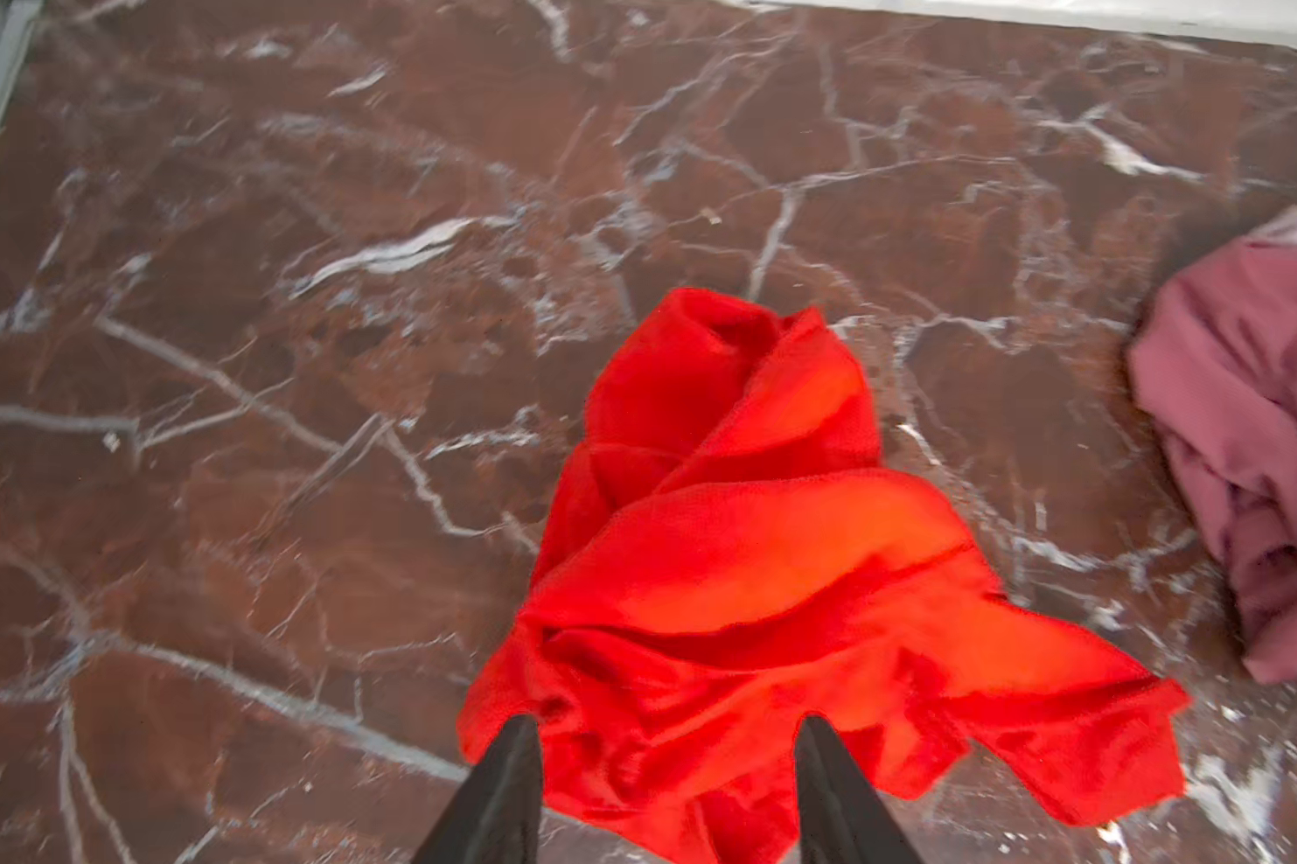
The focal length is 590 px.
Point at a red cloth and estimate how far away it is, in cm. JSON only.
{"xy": [763, 581], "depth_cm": 19.8}
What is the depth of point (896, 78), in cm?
38.8
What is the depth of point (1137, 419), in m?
0.34
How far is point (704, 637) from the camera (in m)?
0.19
